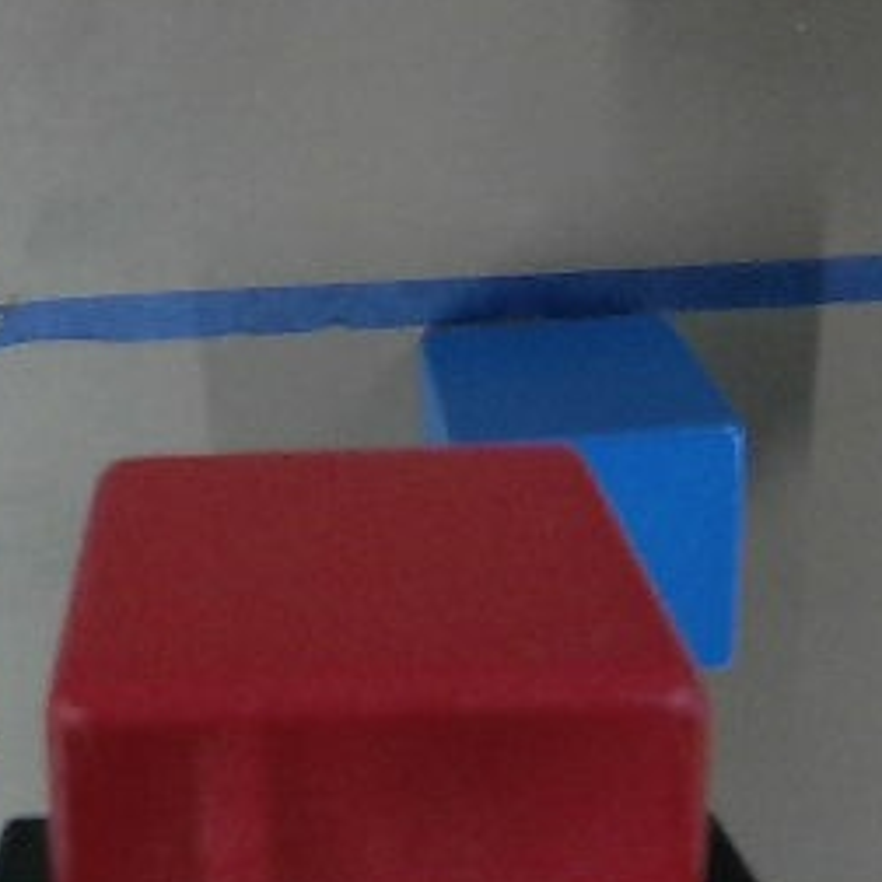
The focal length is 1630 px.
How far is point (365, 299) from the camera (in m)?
0.313
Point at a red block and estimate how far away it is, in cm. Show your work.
Position in the image: (379, 726)
Endpoints: (54, 801), (701, 801)
Size in pixels = 701 - 54 = 647 px
Physical size ≈ 5.0 cm
Distance from the camera = focal length × physical size / size in pixels = 1630 × 5.0 / 647 = 12.6 cm
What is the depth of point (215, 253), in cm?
30.8
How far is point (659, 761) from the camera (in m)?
0.123
